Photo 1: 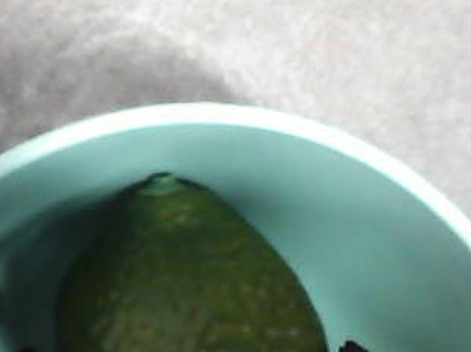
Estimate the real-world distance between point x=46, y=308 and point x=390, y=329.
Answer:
7.3 centimeters
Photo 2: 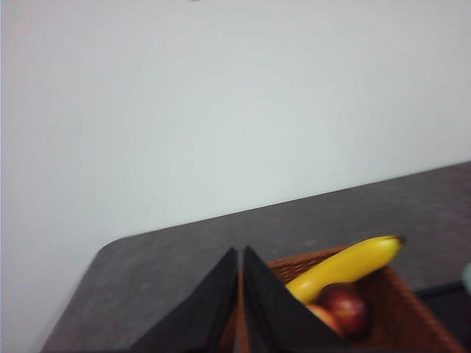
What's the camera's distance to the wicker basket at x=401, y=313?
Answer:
36.8 centimeters
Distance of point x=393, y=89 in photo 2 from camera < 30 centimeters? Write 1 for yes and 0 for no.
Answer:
0
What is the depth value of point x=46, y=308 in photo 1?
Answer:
14.9 centimeters
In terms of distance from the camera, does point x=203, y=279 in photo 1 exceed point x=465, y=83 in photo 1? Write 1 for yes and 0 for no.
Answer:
0
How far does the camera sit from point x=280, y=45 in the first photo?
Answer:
17.2 centimeters
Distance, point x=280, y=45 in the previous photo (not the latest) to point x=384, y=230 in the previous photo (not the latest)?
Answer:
6.4 centimeters
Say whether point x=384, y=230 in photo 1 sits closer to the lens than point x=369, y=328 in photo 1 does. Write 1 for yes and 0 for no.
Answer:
1
